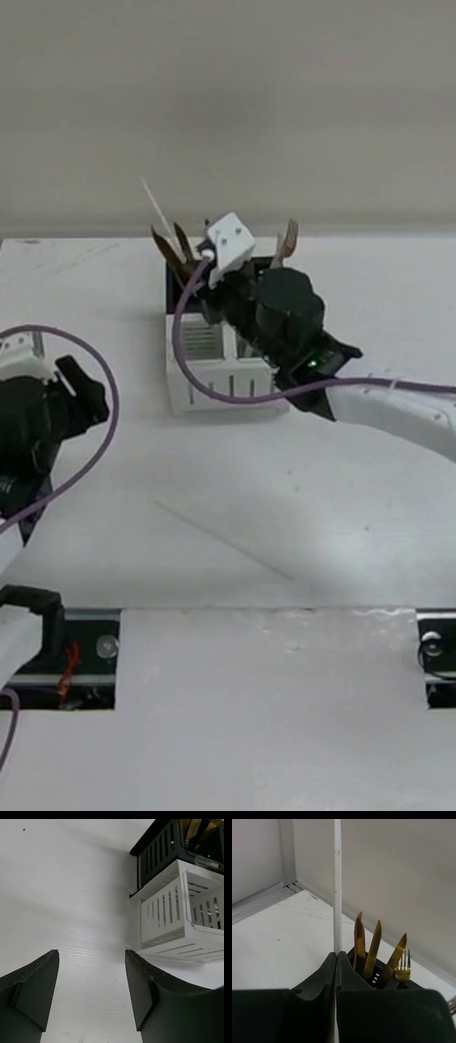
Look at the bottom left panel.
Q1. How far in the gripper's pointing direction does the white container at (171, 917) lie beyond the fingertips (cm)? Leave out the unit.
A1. 9.3

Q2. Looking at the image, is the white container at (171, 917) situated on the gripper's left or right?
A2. right

